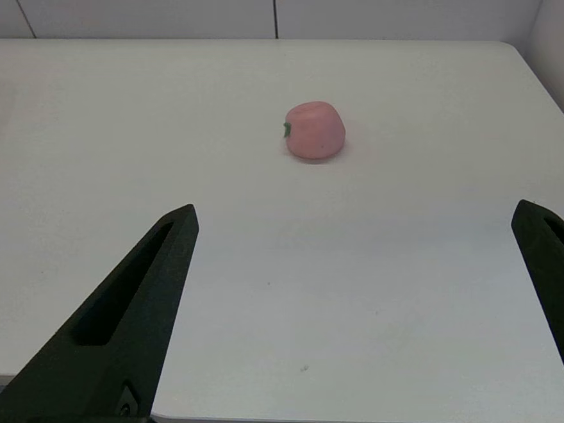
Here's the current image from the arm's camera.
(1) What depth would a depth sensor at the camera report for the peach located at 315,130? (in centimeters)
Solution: approx. 40.0 centimeters
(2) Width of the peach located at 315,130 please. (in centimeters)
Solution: approx. 6.0 centimeters
